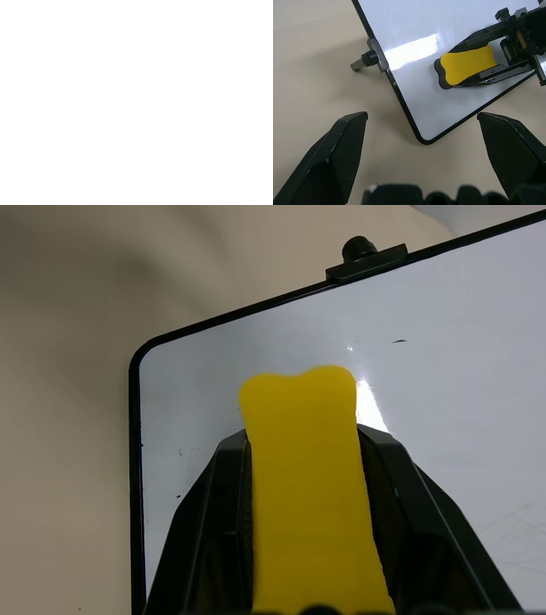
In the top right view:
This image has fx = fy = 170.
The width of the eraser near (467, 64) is 2.7 cm.
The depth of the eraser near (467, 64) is 17.0 cm.
